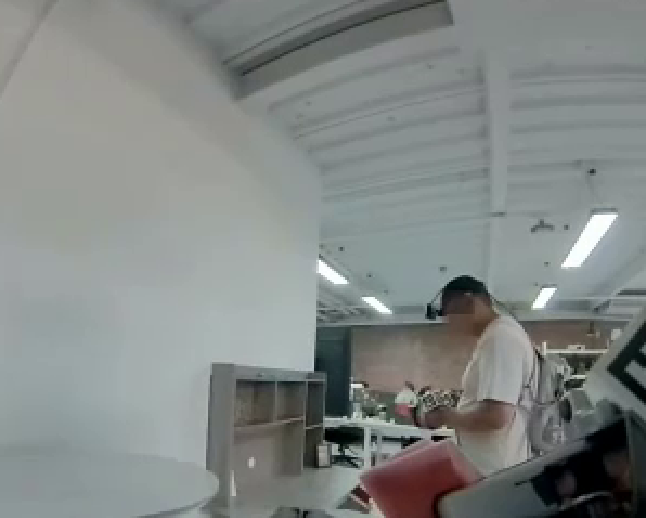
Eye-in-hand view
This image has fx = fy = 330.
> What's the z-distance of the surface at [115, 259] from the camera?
100.3 centimetres.
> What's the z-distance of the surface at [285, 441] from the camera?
164.2 centimetres.
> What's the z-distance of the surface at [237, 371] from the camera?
127.4 centimetres.
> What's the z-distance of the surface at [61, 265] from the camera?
82.7 centimetres.
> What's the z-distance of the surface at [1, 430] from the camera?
54.0 centimetres.
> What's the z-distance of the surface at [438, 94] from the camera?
196.2 centimetres.
